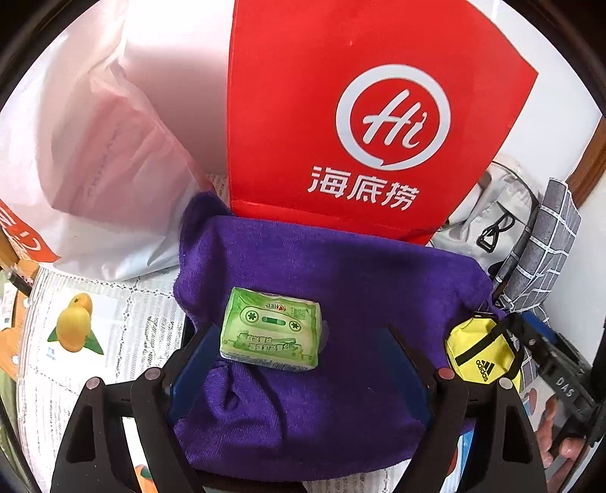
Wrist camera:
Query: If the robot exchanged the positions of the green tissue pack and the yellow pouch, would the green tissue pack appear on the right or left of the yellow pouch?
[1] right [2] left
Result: 1
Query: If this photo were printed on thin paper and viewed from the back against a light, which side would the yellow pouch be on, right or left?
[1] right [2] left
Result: 2
